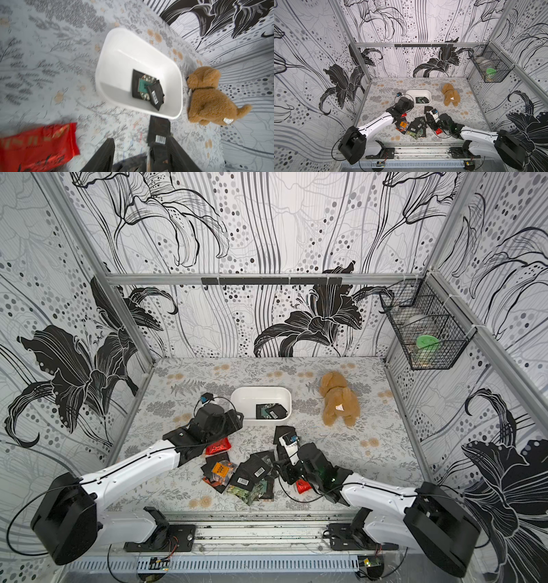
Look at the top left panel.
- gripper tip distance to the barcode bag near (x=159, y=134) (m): 0.211
